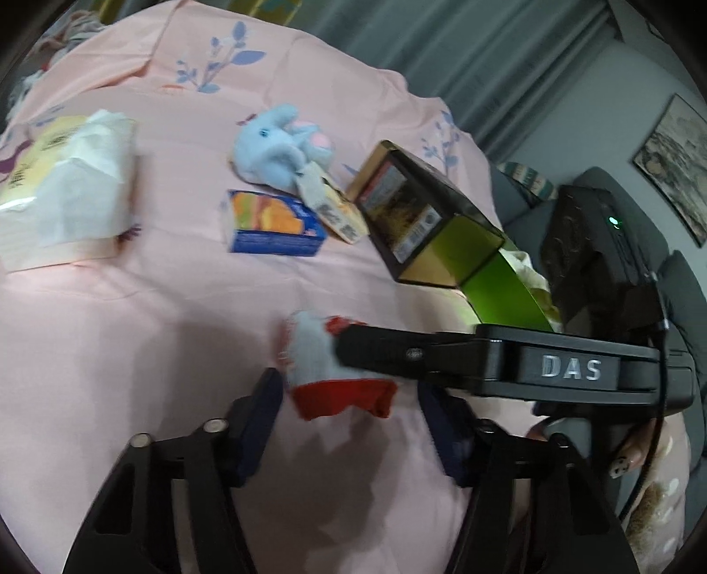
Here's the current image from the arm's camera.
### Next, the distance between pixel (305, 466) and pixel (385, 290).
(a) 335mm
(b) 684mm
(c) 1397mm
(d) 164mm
d

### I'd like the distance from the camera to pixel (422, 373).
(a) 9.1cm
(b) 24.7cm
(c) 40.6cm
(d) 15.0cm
a

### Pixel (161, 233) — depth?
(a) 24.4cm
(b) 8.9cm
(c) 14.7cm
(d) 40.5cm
c

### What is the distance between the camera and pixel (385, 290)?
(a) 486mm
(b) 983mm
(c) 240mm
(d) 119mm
c

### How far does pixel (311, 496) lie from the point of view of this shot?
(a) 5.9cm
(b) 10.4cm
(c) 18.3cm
b

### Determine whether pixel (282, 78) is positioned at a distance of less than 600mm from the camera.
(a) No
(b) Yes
b

